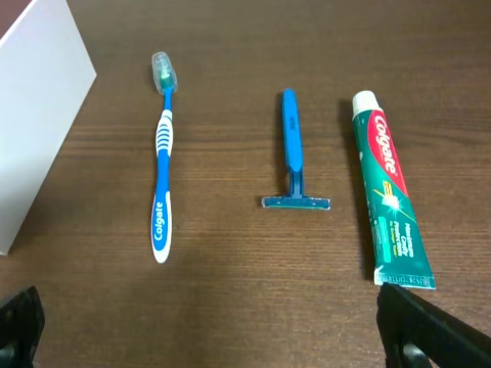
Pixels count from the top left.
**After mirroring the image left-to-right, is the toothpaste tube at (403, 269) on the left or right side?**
left

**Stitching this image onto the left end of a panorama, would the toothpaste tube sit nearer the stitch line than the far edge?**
yes

